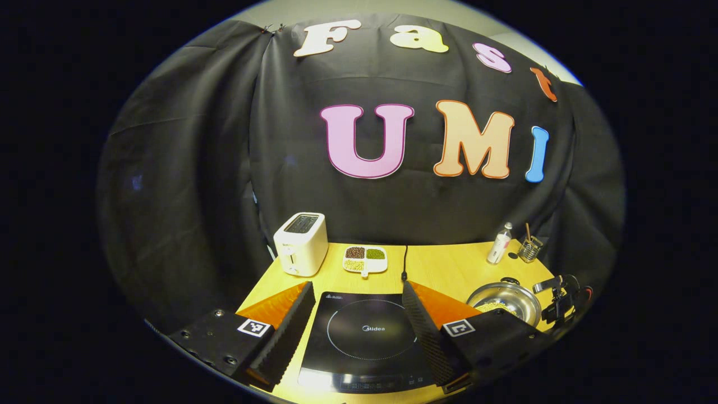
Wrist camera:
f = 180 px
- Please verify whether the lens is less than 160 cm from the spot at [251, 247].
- Yep.
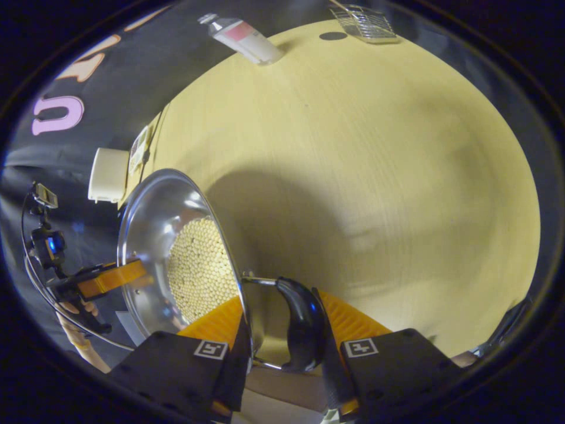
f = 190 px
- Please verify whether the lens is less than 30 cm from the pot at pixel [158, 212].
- Yep.
